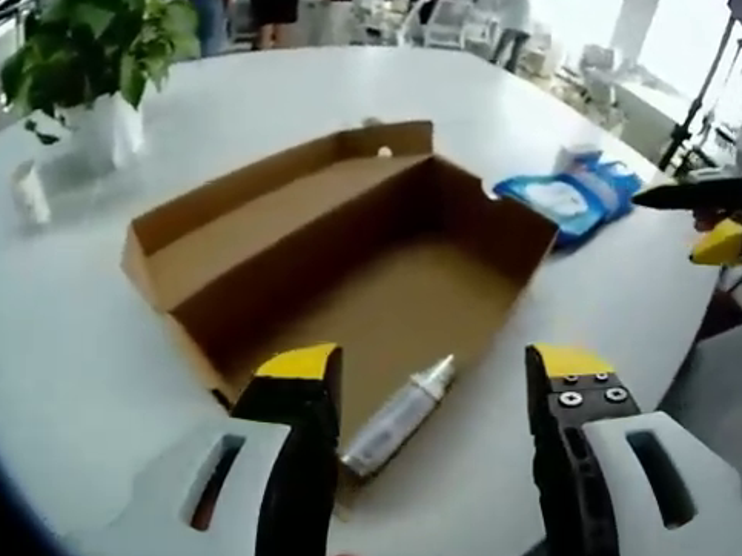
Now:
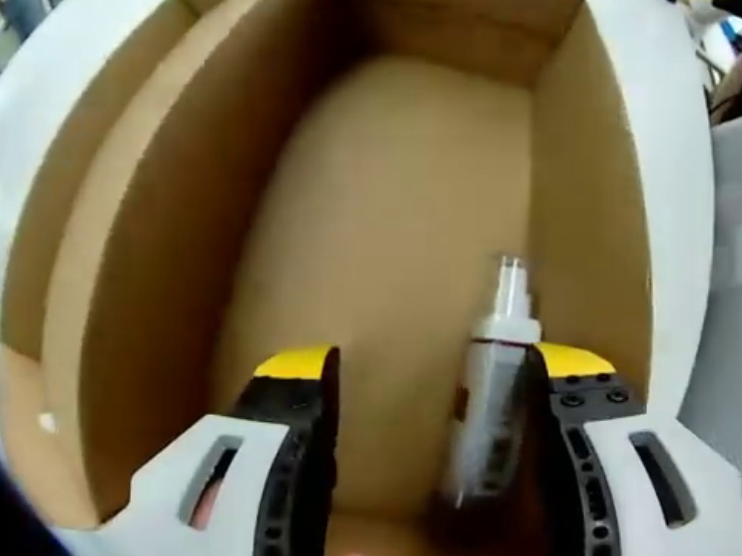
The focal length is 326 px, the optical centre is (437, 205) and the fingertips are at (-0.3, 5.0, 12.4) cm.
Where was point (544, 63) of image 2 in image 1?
[527, 271]
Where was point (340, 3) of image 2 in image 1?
[425, 193]
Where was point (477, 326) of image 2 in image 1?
[415, 380]
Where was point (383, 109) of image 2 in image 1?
[422, 264]
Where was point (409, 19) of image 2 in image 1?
[459, 217]
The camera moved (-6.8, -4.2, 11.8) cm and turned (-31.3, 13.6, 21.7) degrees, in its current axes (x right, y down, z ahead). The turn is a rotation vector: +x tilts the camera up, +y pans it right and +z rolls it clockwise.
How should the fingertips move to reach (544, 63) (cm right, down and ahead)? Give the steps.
In image 1: (527, 271)
Lens distortion: noticeable, but triangulation still works here
Without the rotation = (527, 271) rotated by (31.3, -13.6, -21.7) degrees = (434, 67)
Disparity in x = 434 − 544 = -110 px
Pixels from centre = 434 − 437 = -3 px
Depth = (focal length × move right − pixels from centre × move ahead) ÷ disparity = (326 × (-6.8) − (-3) × 11.8) ÷ (-110) = (-2216.8 − (-35.4)) ÷ (-110) = -2181.4 ÷ (-110) = 19.8 cm
Right of the camera ≈ 7.3 cm
Down from the camera ≈ -9.6 cm
Offset = (right, down, depth) − fingertips = (7.3, -9.6, 19.8) − (-0.3, 5.0, 12.4) = (7.6, -14.6, 7.4) cm
Would the fingertips close on that exact spot? no
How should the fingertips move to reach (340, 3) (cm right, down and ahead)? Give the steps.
In image 1: (425, 193)
Lens distortion: too large to triangulate
Estimated depth ≈ 17.1 cm
Right of the camera ≈ -6.1 cm
Down from the camera ≈ -12.8 cm
Offset = (right, down, depth) − fingertips = (-6.1, -12.8, 17.1) − (-0.3, 5.0, 12.4) = (-5.8, -17.8, 4.7) cm
Would the fingertips close on that exact spot? no
